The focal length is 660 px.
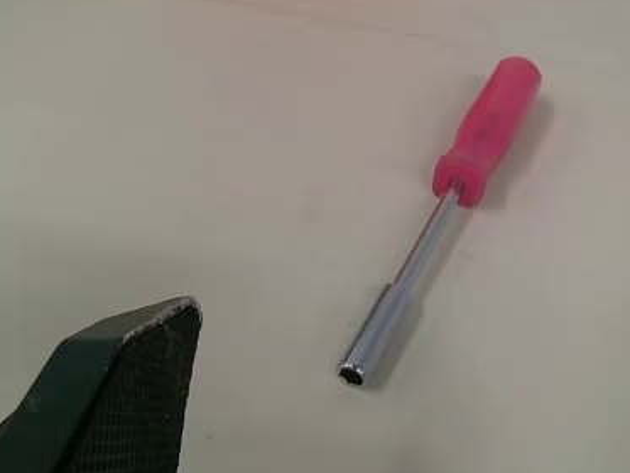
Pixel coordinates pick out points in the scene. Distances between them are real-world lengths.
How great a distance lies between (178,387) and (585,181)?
7.32 inches

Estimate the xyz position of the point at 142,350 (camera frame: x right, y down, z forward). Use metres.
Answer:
(-0.020, 0.013, 0.079)

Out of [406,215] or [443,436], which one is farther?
[406,215]

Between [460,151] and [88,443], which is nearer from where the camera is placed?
[88,443]

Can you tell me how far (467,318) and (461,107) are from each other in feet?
0.359

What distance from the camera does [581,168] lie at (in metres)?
0.237

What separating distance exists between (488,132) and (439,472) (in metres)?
0.125

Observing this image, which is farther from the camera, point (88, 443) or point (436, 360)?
point (436, 360)

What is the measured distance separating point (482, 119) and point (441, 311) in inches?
3.26

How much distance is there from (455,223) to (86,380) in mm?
157

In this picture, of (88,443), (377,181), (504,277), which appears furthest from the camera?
(377,181)

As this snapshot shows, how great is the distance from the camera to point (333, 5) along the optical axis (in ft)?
1.071

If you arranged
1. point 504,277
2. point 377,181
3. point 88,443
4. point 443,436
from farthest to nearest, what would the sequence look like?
1. point 377,181
2. point 504,277
3. point 443,436
4. point 88,443

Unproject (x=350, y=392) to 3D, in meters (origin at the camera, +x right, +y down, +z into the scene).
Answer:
(0.009, 0.038, 0.160)

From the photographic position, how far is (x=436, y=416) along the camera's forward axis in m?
0.157

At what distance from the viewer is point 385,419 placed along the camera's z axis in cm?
15.5

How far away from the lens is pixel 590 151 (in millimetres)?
245

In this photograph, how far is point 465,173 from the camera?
214mm

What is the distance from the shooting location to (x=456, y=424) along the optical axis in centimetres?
15.5

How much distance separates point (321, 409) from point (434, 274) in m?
0.058

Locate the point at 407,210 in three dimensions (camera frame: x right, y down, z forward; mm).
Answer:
(30, -8, 213)

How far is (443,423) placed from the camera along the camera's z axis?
0.155 meters

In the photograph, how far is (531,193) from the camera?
8.82 inches
